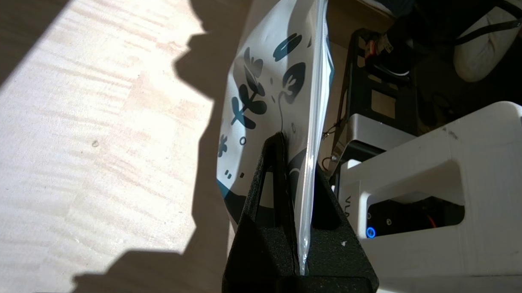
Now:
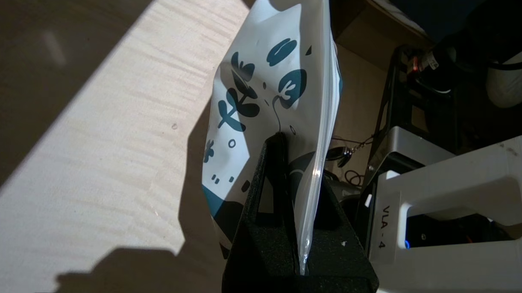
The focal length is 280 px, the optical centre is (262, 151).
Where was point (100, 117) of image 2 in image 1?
[5, 142]
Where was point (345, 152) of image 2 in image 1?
hidden
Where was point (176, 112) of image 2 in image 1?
[96, 128]
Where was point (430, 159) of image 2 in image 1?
[390, 143]
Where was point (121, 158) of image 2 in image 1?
[32, 185]
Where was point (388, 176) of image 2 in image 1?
[349, 166]
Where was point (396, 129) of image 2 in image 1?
[356, 116]
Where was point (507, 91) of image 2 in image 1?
[473, 65]
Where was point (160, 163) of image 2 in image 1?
[79, 185]
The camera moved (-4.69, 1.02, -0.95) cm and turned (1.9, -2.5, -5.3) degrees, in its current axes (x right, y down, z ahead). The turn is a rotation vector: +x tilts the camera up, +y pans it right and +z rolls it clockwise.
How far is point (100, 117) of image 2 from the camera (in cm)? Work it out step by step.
Same point in image 1: (5, 142)
Lens distortion: small
Corrected for the turn = (5, 142) rotated by (-1.9, 2.5, 5.3) degrees = (28, 129)
Disparity in x = 28 - 100 = -72 px
Pixels from centre = 28 - 262 = -234 px
Depth = (focal length * move right - pixels from centre * move ahead) / disparity = (280 * (-4.69) - (-234) * (-0.95)) / (-72) = (-1313.2 - 222.3) / (-72) = -1535.5 / (-72) = 21.3 cm
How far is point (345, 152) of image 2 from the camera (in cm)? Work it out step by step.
Same point in image 1: hidden, so can't triangulate
Estimated depth: about 57.1 cm
